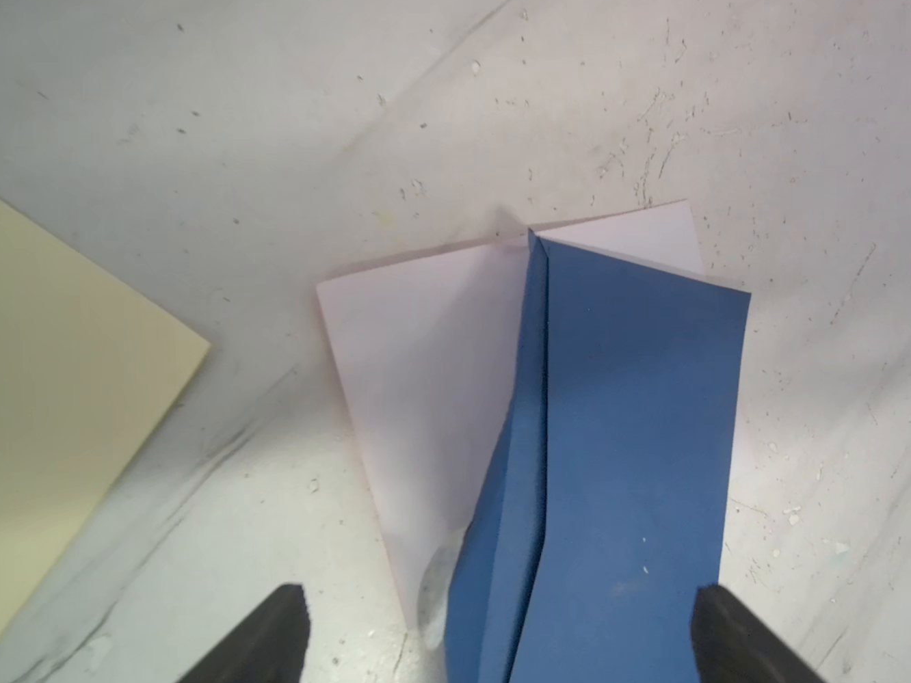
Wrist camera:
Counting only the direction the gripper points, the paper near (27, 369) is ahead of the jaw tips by 6 cm.
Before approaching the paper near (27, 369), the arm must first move 15 cm to the left and 2 cm up.
